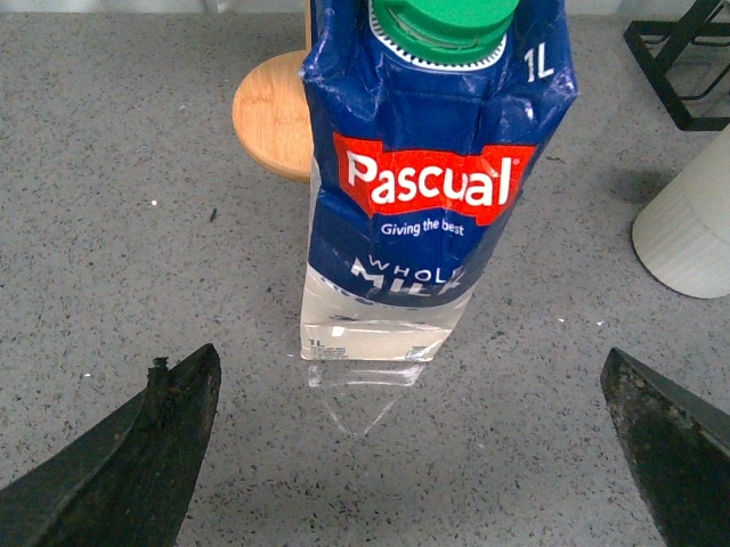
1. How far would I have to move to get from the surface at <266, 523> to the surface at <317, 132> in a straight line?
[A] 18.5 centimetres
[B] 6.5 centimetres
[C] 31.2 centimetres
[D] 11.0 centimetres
A
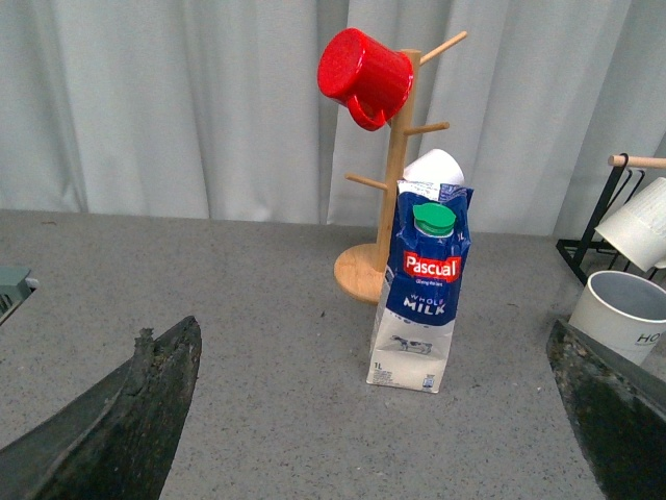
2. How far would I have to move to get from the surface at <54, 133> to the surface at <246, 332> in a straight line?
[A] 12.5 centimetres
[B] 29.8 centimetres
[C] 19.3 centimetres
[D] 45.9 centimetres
D
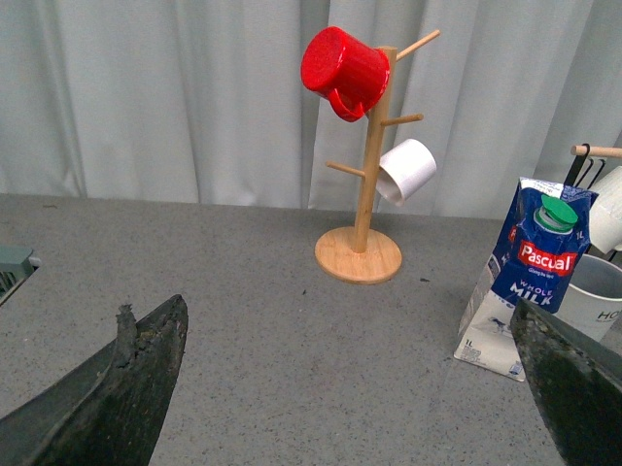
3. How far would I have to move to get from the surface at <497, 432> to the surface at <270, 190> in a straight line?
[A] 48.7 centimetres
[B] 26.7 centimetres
A
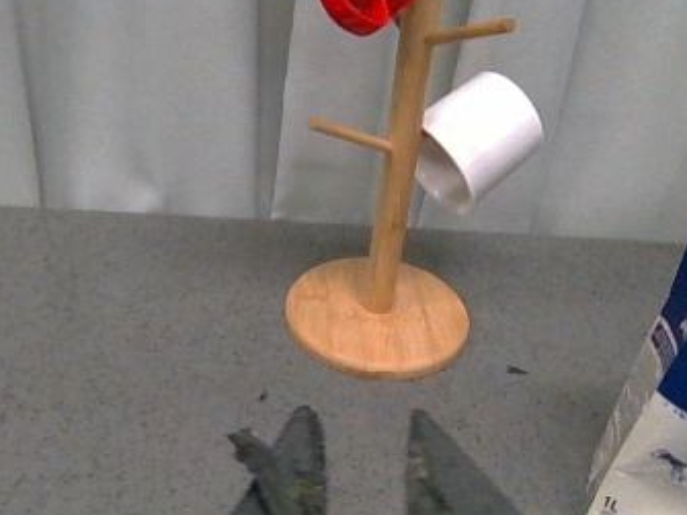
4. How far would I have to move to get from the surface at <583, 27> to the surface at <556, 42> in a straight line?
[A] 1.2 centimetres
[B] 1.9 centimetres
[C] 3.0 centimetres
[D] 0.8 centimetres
C
